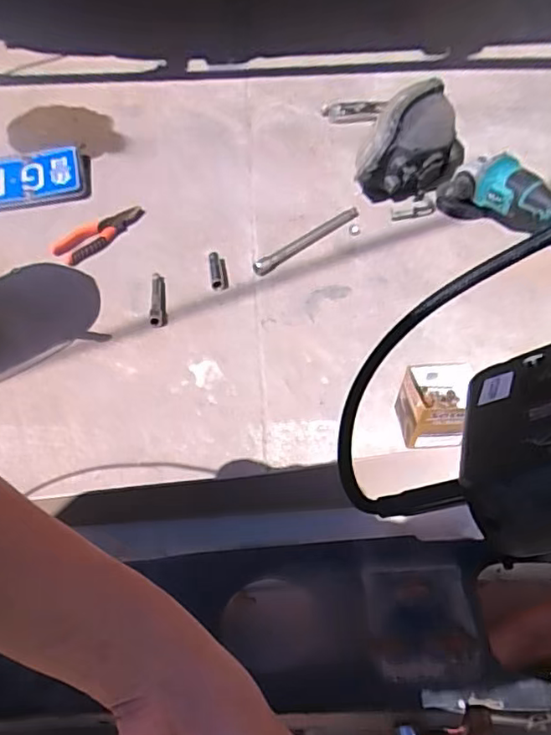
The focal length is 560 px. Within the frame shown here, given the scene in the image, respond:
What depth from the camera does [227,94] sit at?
59.09 inches

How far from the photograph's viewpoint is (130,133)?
54.84 inches

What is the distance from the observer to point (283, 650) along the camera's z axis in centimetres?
40.7

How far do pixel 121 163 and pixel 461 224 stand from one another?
699mm

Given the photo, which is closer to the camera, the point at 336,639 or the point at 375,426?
the point at 336,639

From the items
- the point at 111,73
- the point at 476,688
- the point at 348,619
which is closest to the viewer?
the point at 476,688

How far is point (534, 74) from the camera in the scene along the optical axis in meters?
1.556

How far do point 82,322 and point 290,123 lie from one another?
690mm

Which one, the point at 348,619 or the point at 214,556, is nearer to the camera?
the point at 348,619

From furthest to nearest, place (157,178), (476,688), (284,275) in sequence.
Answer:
1. (157,178)
2. (284,275)
3. (476,688)

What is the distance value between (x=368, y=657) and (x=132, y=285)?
821mm

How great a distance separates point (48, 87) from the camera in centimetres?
150.2

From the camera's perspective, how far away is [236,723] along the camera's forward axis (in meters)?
0.201

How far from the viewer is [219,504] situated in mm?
567

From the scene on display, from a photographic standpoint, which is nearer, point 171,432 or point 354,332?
point 171,432

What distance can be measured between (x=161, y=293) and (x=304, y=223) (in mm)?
330

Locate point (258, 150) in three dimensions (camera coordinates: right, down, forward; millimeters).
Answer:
(-51, -411, 1316)

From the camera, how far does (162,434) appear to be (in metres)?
0.817

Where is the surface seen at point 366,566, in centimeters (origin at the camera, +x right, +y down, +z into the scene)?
(7.4, 16.6, 45.3)

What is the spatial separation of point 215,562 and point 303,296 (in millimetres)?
627

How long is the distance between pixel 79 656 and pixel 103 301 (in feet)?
2.788

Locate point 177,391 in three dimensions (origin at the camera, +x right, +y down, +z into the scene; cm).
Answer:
(-15.5, 4.5, 87.4)

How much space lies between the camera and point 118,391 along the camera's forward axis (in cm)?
88.8
